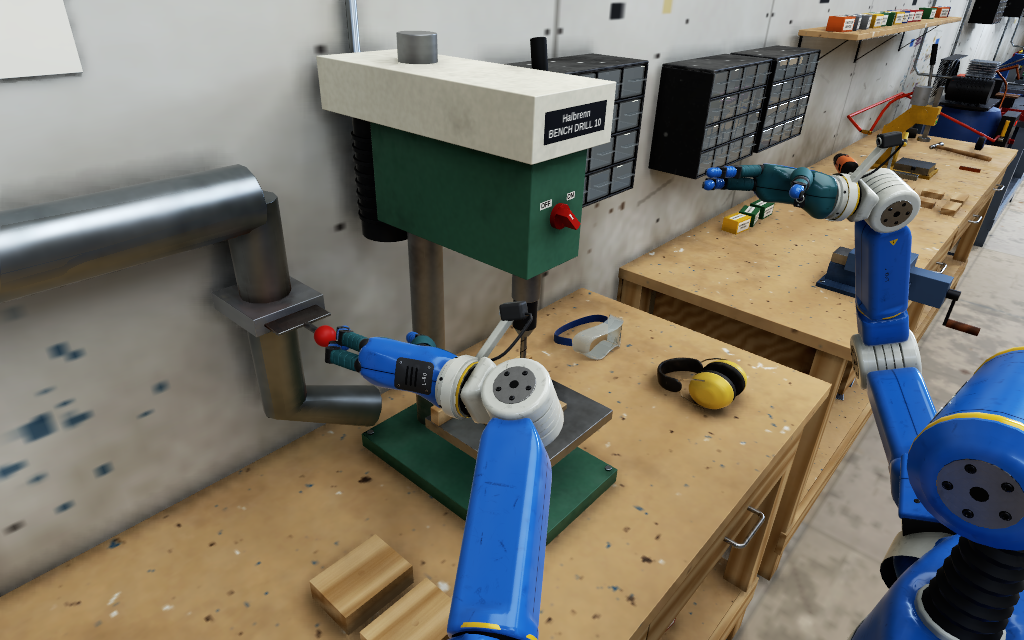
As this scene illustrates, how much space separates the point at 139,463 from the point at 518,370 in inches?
29.99

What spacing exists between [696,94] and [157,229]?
1450 millimetres

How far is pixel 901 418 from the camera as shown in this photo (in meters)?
0.959

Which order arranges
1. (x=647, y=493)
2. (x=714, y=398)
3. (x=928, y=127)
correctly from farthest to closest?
(x=928, y=127) > (x=714, y=398) > (x=647, y=493)

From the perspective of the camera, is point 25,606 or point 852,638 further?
point 25,606

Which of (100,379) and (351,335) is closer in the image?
(351,335)

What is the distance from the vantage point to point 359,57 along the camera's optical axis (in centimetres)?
97.9

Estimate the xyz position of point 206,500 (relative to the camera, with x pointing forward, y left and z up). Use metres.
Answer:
(1.110, 0.533, -0.315)

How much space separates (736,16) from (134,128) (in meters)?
1.850

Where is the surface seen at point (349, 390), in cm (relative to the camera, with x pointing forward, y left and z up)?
(117.6, 30.0, -13.0)

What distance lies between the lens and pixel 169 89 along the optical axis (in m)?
0.872

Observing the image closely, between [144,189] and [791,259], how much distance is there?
1.920 meters

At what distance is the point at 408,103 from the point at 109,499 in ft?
2.552

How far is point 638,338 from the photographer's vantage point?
5.382 feet

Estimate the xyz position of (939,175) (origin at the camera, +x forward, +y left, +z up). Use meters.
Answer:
(3.085, -2.072, 0.700)

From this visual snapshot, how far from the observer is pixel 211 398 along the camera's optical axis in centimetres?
108.6

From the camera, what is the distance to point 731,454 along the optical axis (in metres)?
1.257

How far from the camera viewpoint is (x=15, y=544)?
926 mm

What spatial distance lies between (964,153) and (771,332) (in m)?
2.577

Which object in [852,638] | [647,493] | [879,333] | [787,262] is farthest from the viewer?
[787,262]

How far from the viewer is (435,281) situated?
1112mm

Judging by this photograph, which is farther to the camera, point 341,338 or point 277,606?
point 277,606

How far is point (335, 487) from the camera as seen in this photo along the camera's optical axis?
3.762 feet
